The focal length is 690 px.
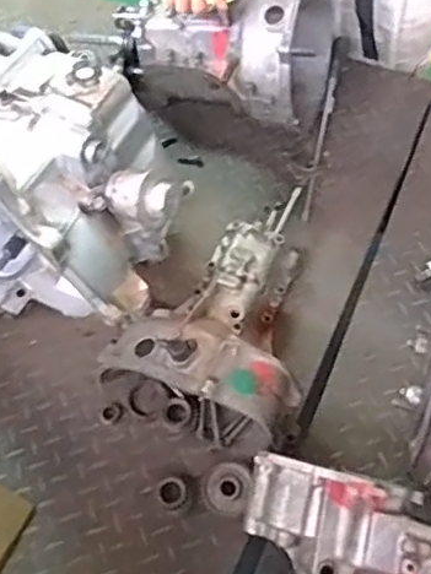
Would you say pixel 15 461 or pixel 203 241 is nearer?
pixel 15 461

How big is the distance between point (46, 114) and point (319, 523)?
55.7 centimetres

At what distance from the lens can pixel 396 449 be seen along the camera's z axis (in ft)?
3.08

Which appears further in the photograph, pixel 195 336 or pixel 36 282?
pixel 36 282

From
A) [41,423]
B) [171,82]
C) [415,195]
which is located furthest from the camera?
[171,82]

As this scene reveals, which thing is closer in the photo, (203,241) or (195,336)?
(195,336)

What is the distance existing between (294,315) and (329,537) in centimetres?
37.1

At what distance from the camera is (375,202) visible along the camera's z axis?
113.9 cm

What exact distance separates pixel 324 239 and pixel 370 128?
24.3cm

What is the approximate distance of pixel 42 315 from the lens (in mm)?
1070

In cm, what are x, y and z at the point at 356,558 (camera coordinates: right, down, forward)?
(15.2, 29.2, 76.6)

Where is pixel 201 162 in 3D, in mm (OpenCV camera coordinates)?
(-24, -223, 1217)

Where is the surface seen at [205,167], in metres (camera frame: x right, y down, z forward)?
(-0.018, -0.215, 1.219)

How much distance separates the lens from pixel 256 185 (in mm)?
1168

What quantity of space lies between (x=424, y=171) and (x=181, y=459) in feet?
2.01

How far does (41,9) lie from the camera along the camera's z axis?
1.43 m

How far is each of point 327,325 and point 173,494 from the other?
338 millimetres

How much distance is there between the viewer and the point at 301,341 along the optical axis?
1.06 metres

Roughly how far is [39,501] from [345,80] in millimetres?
887

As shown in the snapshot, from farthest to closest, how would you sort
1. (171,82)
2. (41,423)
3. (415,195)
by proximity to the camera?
(171,82) → (415,195) → (41,423)

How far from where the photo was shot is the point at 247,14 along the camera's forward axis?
1050 mm

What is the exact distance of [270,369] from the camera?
86.6 cm

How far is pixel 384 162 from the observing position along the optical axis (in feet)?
3.84
